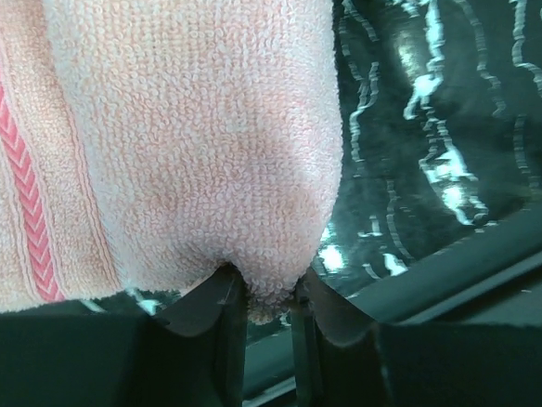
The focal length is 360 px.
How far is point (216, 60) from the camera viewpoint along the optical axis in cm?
10.3

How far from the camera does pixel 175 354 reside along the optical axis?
0.044 metres

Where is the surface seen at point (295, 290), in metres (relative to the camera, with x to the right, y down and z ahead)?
(0.008, 0.027, 0.112)

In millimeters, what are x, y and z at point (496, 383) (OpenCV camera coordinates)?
(19, 15, 30)

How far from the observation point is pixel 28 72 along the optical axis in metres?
0.124

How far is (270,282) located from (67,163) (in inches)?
3.27

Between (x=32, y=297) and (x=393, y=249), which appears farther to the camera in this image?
(x=393, y=249)

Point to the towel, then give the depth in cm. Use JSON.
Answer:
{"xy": [190, 137], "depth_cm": 11.0}

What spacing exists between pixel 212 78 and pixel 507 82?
142mm

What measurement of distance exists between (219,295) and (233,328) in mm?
12

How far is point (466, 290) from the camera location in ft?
0.617

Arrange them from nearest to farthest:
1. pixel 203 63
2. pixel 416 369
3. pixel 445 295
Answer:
pixel 416 369 < pixel 203 63 < pixel 445 295

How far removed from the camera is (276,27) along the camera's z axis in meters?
0.105

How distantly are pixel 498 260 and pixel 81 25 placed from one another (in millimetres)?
209

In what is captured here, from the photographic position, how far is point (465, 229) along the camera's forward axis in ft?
0.591

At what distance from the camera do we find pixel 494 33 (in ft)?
0.530

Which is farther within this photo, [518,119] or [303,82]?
[518,119]

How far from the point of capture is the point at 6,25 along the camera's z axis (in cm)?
12.2
